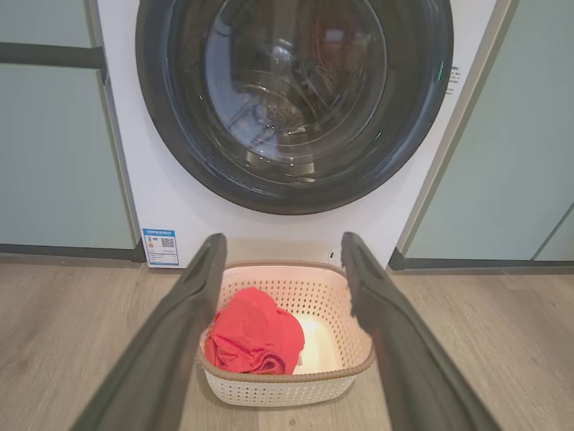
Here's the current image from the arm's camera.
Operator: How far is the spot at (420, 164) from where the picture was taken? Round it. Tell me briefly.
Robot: The scene depth at the spot at (420, 164) is 0.58 m.
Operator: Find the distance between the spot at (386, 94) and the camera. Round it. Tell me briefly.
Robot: The spot at (386, 94) is at a depth of 0.48 m.
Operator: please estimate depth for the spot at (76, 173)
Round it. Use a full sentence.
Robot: The camera sees the spot at (76, 173) at a depth of 0.56 m.
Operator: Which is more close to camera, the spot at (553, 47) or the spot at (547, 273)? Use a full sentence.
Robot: Weighing the spot at (553, 47) against the spot at (547, 273) for camera distance, the nearer is the spot at (553, 47).
